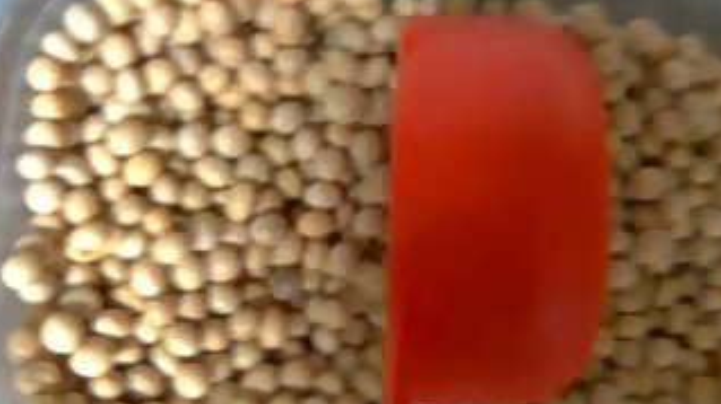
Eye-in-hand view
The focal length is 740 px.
How far away from the viewer does the red scoop sit? Report lengths in millimetres.
96 millimeters
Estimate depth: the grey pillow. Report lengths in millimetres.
No grey pillow in view
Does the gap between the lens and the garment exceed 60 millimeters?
No garment in view
